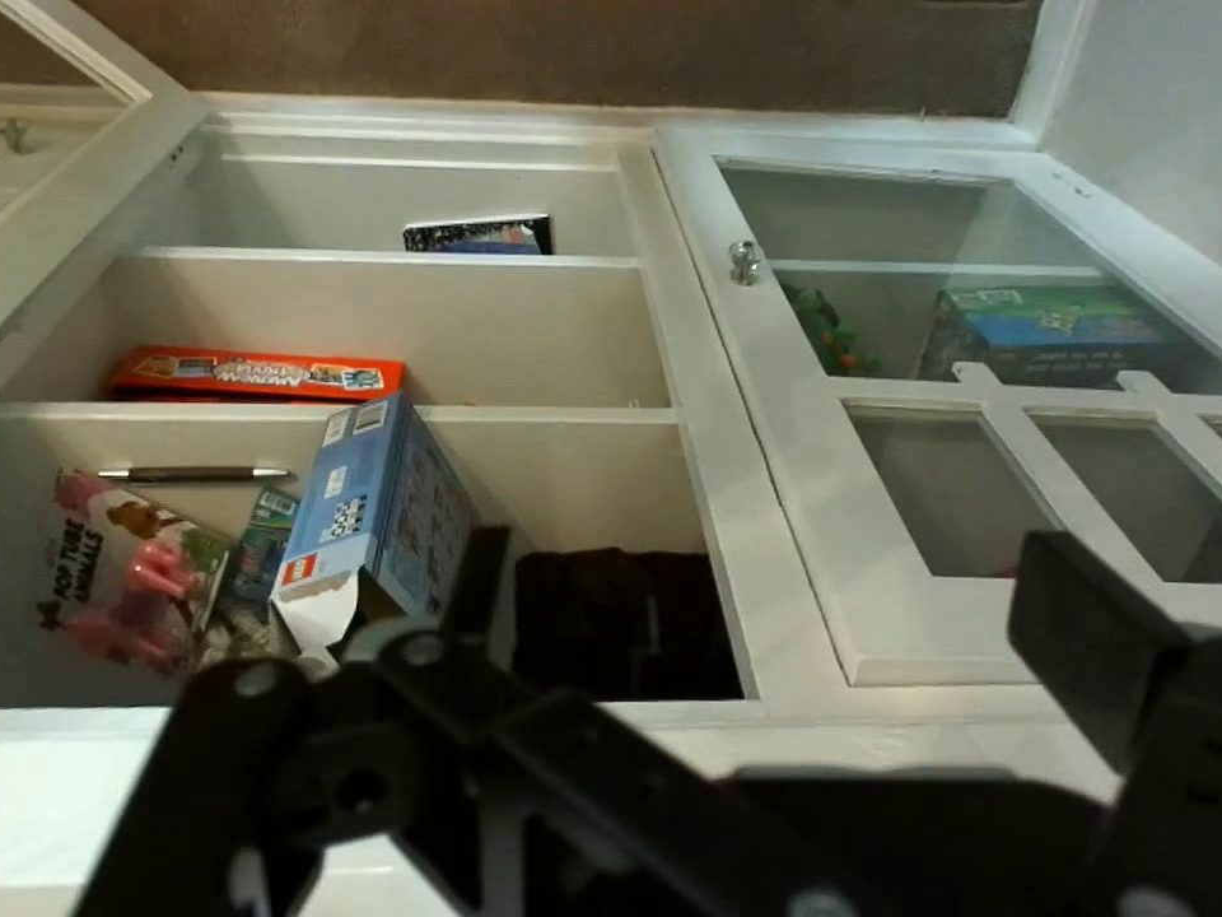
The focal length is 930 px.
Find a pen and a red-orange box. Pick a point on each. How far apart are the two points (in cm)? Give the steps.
Pen: at (177, 473), depth ≈ 69.0 cm
Red-orange box: at (166, 373), depth ≈ 89.7 cm
Offset in the image plane ≈ 13.8 cm
Depth offset = 89.7 − 69.0 = 20.7 cm
Straight-line distance = √(offset in the image plane² + depth offset²) = √(13.8² + 20.7²) = 24.9 cm
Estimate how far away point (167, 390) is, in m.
0.886
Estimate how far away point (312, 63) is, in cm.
114.9
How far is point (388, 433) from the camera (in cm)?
62.2
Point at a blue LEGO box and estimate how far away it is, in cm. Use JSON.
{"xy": [387, 520], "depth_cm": 55.8}
